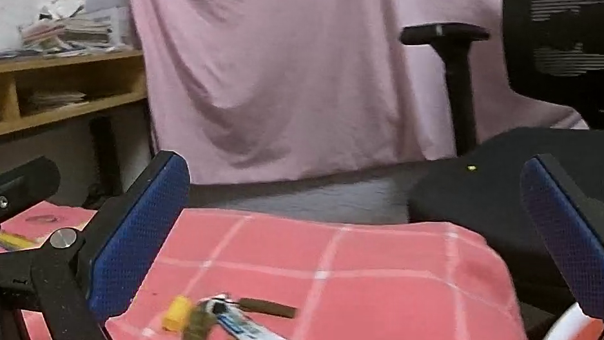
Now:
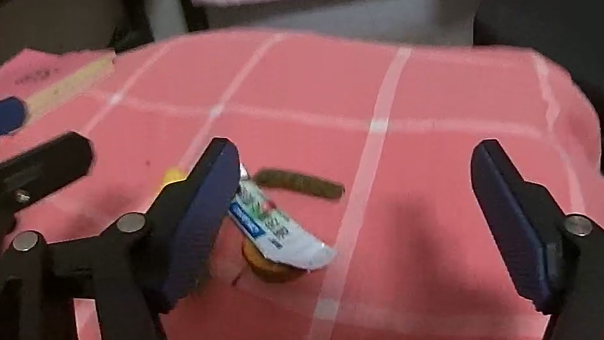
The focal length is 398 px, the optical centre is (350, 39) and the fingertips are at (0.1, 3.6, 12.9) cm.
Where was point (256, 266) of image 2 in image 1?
out of view
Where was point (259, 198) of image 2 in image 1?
[240, 315]
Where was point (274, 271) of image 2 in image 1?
out of view
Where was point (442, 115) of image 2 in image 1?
[370, 267]
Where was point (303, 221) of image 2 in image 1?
[268, 327]
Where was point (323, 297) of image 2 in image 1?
out of view
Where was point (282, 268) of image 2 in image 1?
out of view
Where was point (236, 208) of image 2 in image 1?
[225, 319]
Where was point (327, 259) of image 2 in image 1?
out of view
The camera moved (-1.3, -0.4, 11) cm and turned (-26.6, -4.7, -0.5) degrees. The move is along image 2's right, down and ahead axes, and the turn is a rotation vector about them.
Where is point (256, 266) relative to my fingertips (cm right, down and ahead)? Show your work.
Same point in image 1: out of view, so can't triangulate
Depth by eye ≈ 13.8 cm
Right of the camera ≈ -3.8 cm
Down from the camera ≈ 9.2 cm
Offset = (right, down, depth) - fingertips = (-3.8, 9.2, 13.8) - (0.1, 3.6, 12.9) = (-3.9, 5.6, 0.9) cm
Between the fingers? no
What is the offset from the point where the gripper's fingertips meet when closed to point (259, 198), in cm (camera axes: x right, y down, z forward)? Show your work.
Same point in image 1: (240, 315)
Lens distortion: too large to triangulate
Depth by eye ≈ 16.8 cm
Right of the camera ≈ -4.2 cm
Down from the camera ≈ 7.3 cm
Offset = (right, down, depth) - fingertips = (-4.2, 7.3, 16.8) - (0.1, 3.6, 12.9) = (-4.3, 3.7, 3.9) cm
Between the fingers? no
